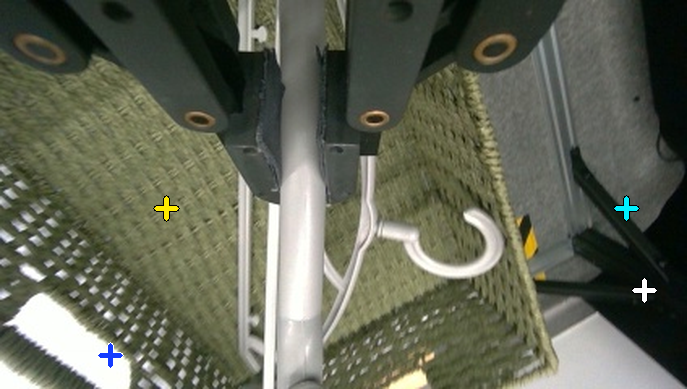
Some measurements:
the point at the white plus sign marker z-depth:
955 millimetres
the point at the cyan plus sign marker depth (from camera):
1166 millimetres
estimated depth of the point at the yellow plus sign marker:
265 millimetres
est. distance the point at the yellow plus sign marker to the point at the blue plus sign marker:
104 millimetres
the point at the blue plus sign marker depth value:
229 millimetres
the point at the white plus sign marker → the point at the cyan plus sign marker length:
327 millimetres
